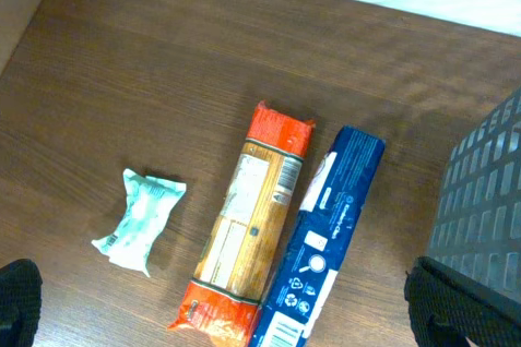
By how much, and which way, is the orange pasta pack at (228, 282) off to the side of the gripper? Left 10 millimetres
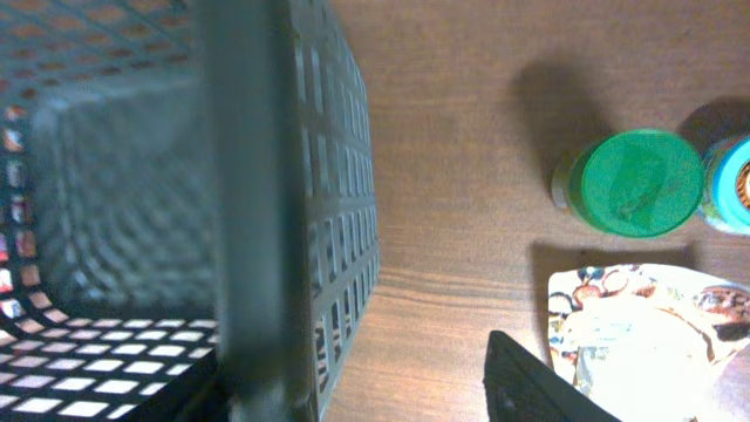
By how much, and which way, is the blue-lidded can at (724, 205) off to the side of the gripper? Right 241 millimetres
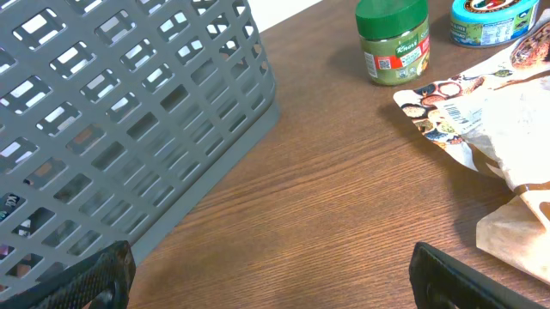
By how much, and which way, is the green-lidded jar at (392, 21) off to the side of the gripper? Right 109 millimetres
